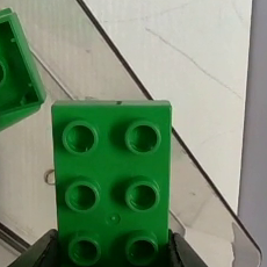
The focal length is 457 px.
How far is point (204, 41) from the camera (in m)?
0.29
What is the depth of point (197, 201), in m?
0.25
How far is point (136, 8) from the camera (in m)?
0.25
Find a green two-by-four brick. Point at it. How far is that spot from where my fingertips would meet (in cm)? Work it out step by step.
Where the fingertips would meet: pixel (114, 239), depth ≈ 14.9 cm
Green two-by-four brick: pixel (111, 188), depth ≈ 12.7 cm
Forward = object depth - fingertip depth = 12.7 - 14.9 = -2.2 cm
Right of the fingertips ≈ 0.0 cm
Down from the fingertips ≈ -1.7 cm
Straight-line distance = √(forward² + right² + down²) = √((-2.2)² + 0.0² + (-1.7)²) = 2.8 cm
